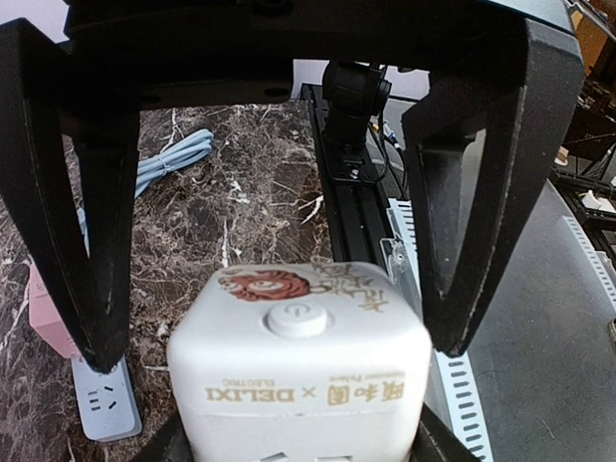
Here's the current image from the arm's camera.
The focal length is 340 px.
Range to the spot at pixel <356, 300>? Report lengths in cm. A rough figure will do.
Approx. 8 cm
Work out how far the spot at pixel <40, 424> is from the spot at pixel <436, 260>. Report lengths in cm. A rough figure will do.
Approx. 32 cm
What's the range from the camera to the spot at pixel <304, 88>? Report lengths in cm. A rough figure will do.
Approx. 64 cm
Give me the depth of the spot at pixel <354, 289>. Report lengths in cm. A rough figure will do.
Approx. 9 cm
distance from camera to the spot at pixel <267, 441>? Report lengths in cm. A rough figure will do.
Approx. 6 cm
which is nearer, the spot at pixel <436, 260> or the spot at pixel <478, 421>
The spot at pixel <436, 260>
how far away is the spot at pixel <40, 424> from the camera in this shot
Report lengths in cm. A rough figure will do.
Approx. 19 cm
